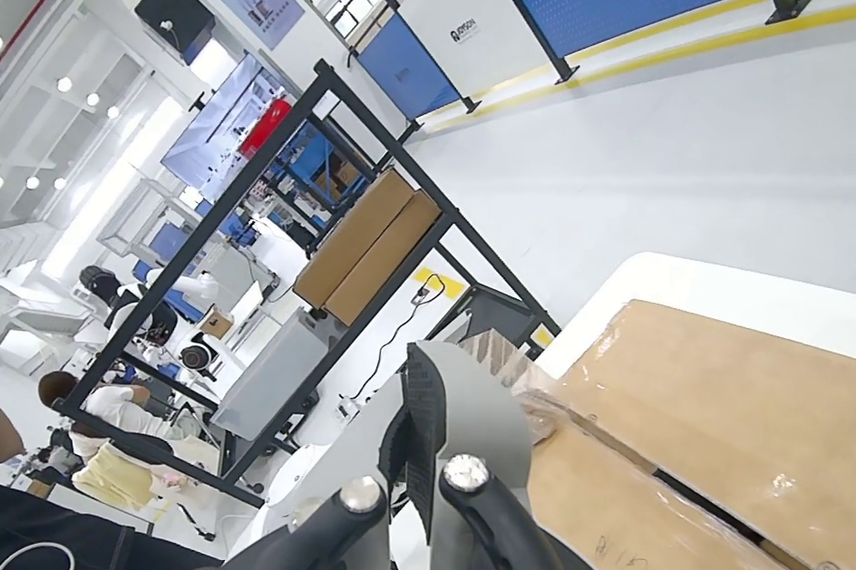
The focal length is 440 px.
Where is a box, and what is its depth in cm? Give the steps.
Location: (384, 256)
Edges: (335, 315), (431, 200)
Apparent size = √((431 - 335)² + (315 - 200)²) = 150 px
True size ≈ 29.0 cm
Distance from the camera = focal length · true size / apparent size = 440 · 29.0 / 150 = 85.1 cm
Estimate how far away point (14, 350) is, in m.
3.900
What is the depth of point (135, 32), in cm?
368.8
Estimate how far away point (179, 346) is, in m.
1.976
